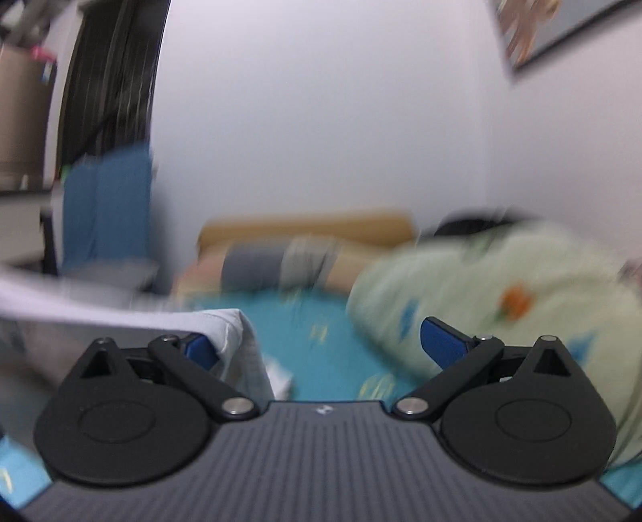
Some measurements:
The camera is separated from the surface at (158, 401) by 5cm.
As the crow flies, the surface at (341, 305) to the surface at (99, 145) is 164cm.
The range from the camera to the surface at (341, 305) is 73cm.
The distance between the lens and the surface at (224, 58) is 111cm.
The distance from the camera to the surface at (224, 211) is 121cm.
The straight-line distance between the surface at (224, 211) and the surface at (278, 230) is 29cm.
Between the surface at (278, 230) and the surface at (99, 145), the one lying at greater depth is the surface at (99, 145).
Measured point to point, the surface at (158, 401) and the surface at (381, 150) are 123cm apart.
